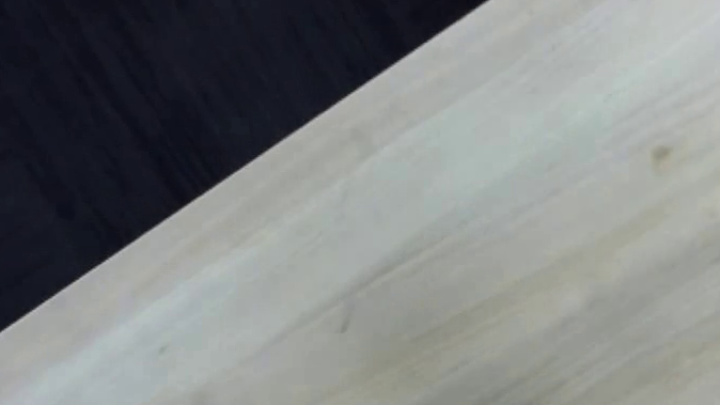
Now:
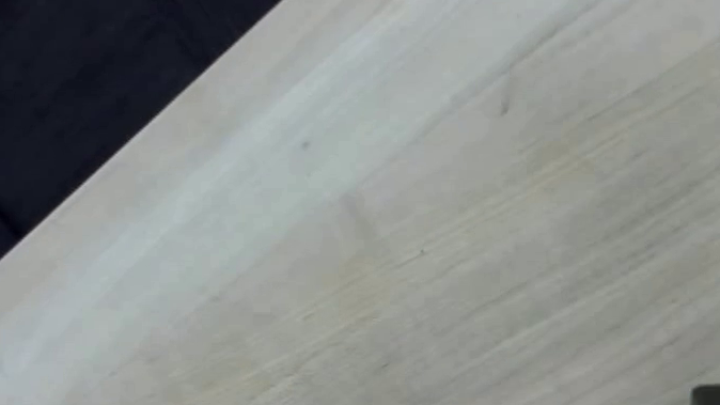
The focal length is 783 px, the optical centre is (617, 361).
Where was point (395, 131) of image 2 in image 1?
[246, 342]
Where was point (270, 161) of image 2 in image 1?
[127, 363]
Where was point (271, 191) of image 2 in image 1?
[126, 389]
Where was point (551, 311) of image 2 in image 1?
out of view
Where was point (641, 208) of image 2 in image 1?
out of view
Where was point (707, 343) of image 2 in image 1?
out of view
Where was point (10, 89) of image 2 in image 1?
out of view
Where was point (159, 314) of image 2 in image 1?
out of view
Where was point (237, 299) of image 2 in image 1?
out of view
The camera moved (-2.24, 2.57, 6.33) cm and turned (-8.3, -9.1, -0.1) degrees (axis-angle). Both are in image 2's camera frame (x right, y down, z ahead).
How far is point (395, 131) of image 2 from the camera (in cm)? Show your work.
Match in image 1: (246, 342)
Lens distortion: small
Corrected for the turn = (246, 342) rotated by (8.3, 9.1, 0.1) degrees = (385, 231)
Parallax in y = 231 − 131 = 100 px
Pixels from centre = 231 − 361 = -130 px
Depth = (focal length × move down − pixels from centre × move ahead) / parallax = (783 × 2.57 − (-130) × 6.33) / 100 = (2012.31 − (-822.9)) / 100 = 2835.21 / 100 = 28.4 cm
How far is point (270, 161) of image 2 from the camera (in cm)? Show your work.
Match in image 1: (127, 363)
Lens distortion: small
Corrected for the turn = (127, 363) rotated by (8.3, 9.1, 0.1) degrees = (282, 252)
Parallax in y = 252 − 161 = 91 px
Pixels from centre = 252 − 361 = -109 px
Depth = (focal length × move down − pixels from centre × move ahead) / parallax = (783 × 2.57 − (-109) × 6.33) / 91 = (2012.31 − (-689.97)) / 91 = 2702.28 / 91 = 29.7 cm
